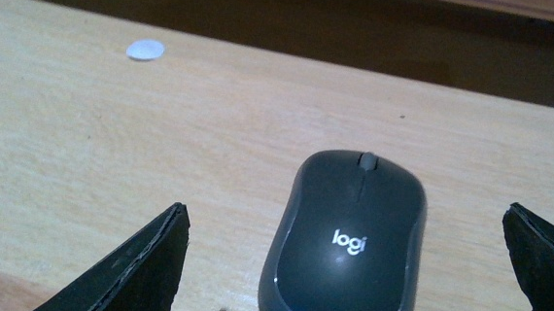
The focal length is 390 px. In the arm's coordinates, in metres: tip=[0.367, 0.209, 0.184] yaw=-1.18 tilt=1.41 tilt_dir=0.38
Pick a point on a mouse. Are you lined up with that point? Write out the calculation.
Mouse: pixel (345, 255)
Where the gripper would land, going straight down: (327, 294)
Gap right in the image ~ 0.006 m
Gap up in the image ~ 0.013 m
Image right, in the arm's axes = (cos(yaw), sin(yaw)) = (cos(-1.18), sin(-1.18)) = (0.381, -0.925)
Image up, in the arm's axes = (-sin(yaw), cos(yaw)) = (0.925, 0.381)
Move = gap right * image right + gap up * image up = 0.006 * (0.381, -0.925) + 0.013 * (0.925, 0.381) = (0.014, -0.001) m
New position = tip + move = (0.367, 0.209) + (0.014, -0.001) = (0.381, 0.208) m
Length of the move = sqrt(0.014**2 + (-0.001)**2) = 0.014 m
Lined up (within 0.02 m)? 0.014 < 0.02, so yes
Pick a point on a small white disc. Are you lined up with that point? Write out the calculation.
Small white disc: pixel (147, 51)
Where the gripper would land, going straight down: (327, 294)
Gap right in the image ~ -0.118 m
Gap up in the image ~ 0.176 m
Image right, in the arm's axes = (cos(yaw), sin(yaw)) = (cos(-1.18), sin(-1.18)) = (0.381, -0.925)
Image up, in the arm's axes = (-sin(yaw), cos(yaw)) = (0.925, 0.381)
Move = gap right * image right + gap up * image up = -0.118 * (0.381, -0.925) + 0.176 * (0.925, 0.381) = (0.118, 0.176) m
New position = tip + move = (0.367, 0.209) + (0.118, 0.176) = (0.485, 0.385) m
Length of the move = sqrt(0.118**2 + 0.176**2) = 0.212 m
Lined up (within 0.02 m)? 0.212 >= 0.02, so no
